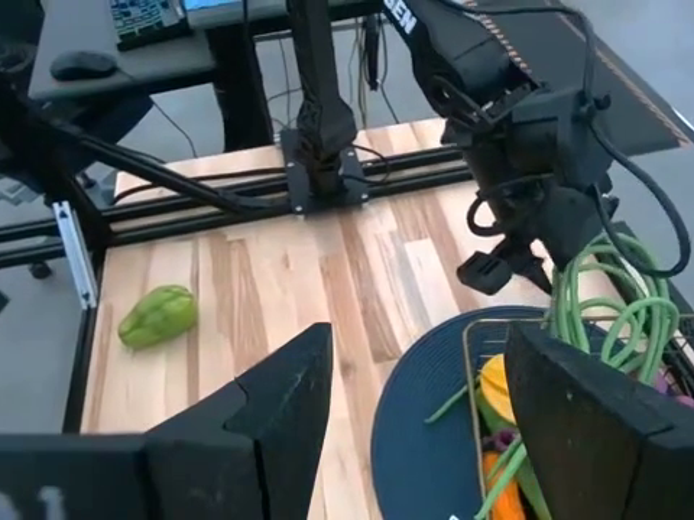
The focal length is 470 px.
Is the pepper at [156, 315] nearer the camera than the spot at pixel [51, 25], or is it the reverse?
The pepper at [156, 315] is in front.
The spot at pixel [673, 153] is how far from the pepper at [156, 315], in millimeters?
Around 2265 mm, point to point.
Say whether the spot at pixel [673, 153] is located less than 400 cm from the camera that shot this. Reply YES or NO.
YES
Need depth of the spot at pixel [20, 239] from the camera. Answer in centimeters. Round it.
The camera is 80 cm from the spot at pixel [20, 239].
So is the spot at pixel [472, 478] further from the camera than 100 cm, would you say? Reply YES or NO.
NO
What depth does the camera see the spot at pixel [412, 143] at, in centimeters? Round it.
Somewhere near 87 cm.
